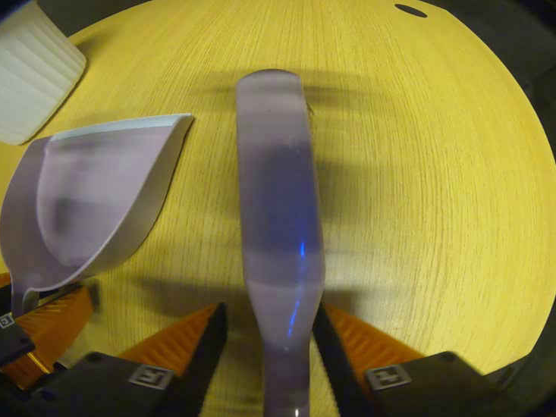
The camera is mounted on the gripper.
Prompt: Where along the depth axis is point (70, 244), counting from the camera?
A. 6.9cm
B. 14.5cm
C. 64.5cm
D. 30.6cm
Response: B

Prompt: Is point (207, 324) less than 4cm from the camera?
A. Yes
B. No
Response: B

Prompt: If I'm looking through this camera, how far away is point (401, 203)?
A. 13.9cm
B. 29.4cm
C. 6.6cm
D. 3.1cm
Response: A

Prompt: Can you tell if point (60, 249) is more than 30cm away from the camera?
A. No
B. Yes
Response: A

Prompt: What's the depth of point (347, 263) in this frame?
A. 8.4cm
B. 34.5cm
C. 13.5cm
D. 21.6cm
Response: C

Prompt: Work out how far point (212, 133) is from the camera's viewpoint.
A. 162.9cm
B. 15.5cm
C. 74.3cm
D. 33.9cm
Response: B

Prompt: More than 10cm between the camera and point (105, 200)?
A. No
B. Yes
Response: B

